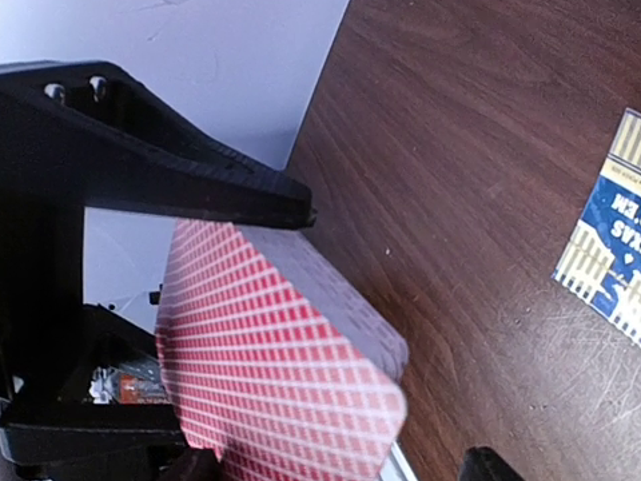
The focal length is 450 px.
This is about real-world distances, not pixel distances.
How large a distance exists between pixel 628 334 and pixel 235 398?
0.569 ft

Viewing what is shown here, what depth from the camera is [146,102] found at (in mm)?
113

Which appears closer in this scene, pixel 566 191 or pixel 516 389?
pixel 566 191

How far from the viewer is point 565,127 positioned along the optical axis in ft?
0.710

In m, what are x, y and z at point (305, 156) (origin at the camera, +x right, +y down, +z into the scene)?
(-0.016, -0.088, 0.473)

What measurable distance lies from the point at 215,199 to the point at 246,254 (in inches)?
0.53

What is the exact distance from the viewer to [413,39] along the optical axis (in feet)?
1.070

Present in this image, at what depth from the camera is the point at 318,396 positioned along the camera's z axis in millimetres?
63

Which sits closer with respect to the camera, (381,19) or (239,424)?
(239,424)

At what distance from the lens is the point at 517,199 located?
0.247 m

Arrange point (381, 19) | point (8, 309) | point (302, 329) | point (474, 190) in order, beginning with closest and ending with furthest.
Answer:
point (302, 329)
point (8, 309)
point (474, 190)
point (381, 19)

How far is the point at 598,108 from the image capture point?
0.648 feet

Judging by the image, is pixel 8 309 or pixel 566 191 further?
pixel 566 191

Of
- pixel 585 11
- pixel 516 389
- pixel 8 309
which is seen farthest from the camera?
pixel 516 389

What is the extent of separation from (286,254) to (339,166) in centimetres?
33.9

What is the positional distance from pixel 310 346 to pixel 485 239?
0.747 ft

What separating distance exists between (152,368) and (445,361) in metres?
0.212

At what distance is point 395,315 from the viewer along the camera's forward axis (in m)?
0.341

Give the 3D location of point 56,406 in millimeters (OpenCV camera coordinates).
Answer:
(-75, 47, 108)

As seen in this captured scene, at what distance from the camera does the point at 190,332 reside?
11.1 centimetres

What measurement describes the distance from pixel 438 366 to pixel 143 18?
0.423 meters

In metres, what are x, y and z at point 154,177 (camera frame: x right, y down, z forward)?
(-0.032, -0.012, 0.084)

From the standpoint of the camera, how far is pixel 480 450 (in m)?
0.086
